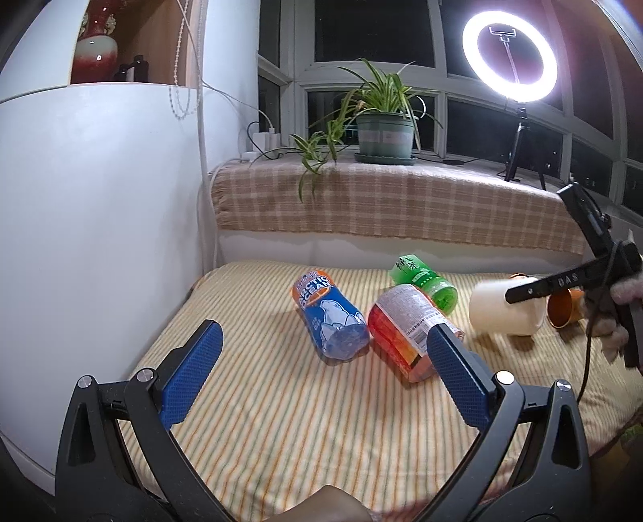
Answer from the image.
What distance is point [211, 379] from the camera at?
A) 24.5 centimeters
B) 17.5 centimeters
A
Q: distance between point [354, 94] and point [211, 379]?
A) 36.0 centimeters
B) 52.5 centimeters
B
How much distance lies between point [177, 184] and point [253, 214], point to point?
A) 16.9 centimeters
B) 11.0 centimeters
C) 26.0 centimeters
A
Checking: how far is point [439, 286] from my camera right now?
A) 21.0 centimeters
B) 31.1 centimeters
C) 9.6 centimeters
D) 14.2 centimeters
B
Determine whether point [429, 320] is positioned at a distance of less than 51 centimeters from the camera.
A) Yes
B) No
A
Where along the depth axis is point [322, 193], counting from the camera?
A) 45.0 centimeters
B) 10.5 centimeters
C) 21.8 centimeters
A
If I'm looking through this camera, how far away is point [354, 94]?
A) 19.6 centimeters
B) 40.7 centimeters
B
